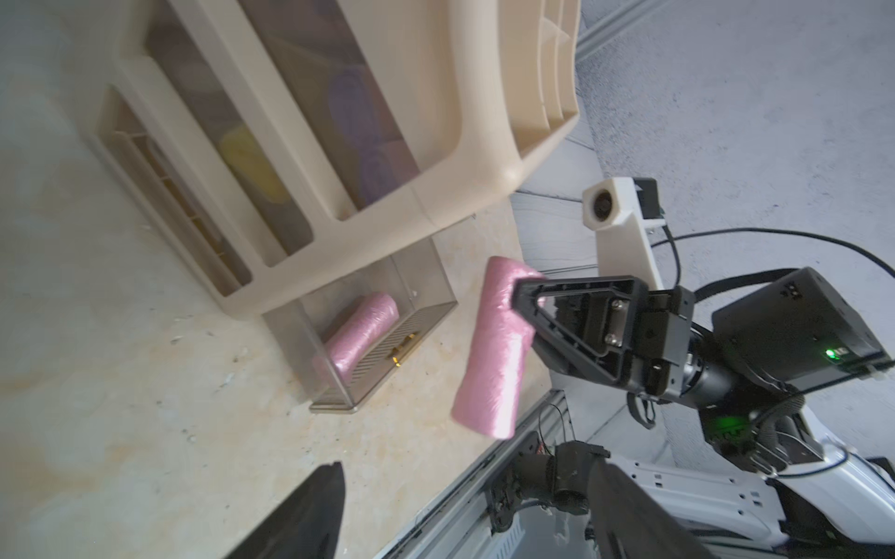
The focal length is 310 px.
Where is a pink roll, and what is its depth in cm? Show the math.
Pixel: (501, 381)
Edges: (472, 341), (526, 354)
Apparent span = √((526 - 472)² + (354 - 341)²) = 56 px
Actual span ≈ 3.2 cm
Depth = focal length × actual span / apparent span = 310 × 3.2 / 56 = 17.7 cm
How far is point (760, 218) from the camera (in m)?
0.571
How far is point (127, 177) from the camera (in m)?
0.204
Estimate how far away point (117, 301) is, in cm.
20.0
